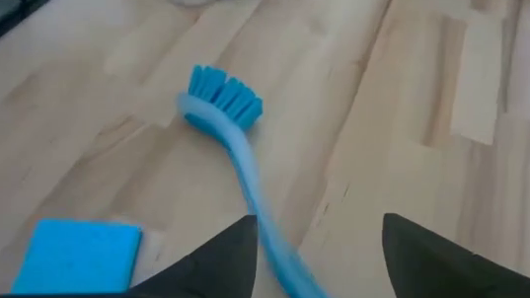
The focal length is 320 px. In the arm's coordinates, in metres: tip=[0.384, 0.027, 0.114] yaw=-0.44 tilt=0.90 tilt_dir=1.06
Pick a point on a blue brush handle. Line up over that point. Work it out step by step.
Blue brush handle: at (286, 279)
Going straight down, the gripper lands at: (293, 287)
Gap right in the picture ~ -0.004 m
Gap up in the picture ~ 0.005 m
Picture right, in the arm's axes = (cos(yaw), sin(yaw)) = (cos(-0.44), sin(-0.44)) = (0.905, -0.426)
Picture up, in the arm's axes = (-sin(yaw), cos(yaw)) = (0.426, 0.905)
Move = gap right * picture right + gap up * picture up = -0.004 * (0.905, -0.426) + 0.005 * (0.426, 0.905) = (-0.001, 0.006) m
Goal = tip + move = (0.384, 0.027) + (-0.001, 0.006) = (0.383, 0.033) m
Length of the move = sqrt((-0.001)**2 + 0.006**2) = 0.006 m
Lined up before the move (within 0.02 m)? 0.006 < 0.02, so yes
